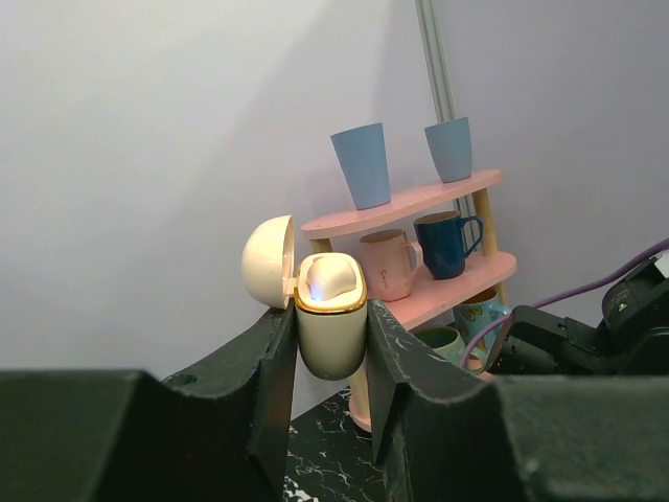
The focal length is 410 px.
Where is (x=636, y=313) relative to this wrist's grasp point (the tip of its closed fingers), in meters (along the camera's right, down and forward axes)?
(0.225, 0.024, 0.150)

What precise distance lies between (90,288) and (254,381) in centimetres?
61.2

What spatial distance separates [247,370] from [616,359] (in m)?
0.34

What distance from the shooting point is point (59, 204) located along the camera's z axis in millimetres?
556

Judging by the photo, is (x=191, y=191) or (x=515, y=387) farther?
(x=191, y=191)

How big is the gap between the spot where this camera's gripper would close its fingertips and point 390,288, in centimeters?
55.4

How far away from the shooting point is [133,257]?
61.2 cm

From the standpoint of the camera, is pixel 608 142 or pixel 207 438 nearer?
pixel 207 438

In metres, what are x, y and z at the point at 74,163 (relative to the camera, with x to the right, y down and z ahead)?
(-0.365, -0.127, 0.564)

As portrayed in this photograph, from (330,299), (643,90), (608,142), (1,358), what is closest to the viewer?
(330,299)

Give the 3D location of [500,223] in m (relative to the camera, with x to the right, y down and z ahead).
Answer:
(0.371, -0.071, 0.919)

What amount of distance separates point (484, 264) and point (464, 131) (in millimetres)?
251

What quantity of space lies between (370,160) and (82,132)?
42.1 cm

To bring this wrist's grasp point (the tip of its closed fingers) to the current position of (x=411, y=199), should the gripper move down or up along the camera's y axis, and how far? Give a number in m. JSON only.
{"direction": "up", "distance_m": 0.108}

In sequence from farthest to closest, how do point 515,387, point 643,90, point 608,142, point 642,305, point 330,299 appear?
point 608,142, point 643,90, point 642,305, point 330,299, point 515,387

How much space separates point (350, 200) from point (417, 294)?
244mm

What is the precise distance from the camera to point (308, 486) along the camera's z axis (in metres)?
0.60

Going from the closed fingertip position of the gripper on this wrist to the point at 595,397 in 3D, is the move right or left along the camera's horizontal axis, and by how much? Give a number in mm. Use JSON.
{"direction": "right", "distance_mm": 23}

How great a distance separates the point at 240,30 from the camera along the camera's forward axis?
2.236ft

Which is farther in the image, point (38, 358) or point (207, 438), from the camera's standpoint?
point (38, 358)

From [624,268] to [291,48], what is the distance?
0.64m

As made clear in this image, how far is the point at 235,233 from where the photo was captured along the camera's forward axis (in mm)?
700

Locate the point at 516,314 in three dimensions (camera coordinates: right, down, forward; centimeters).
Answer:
(16.1, 5.3, 36.0)

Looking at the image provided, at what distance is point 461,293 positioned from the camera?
674mm

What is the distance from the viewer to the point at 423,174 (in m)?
0.94

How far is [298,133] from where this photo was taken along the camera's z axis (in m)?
0.76

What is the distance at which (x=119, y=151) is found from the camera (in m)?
0.59
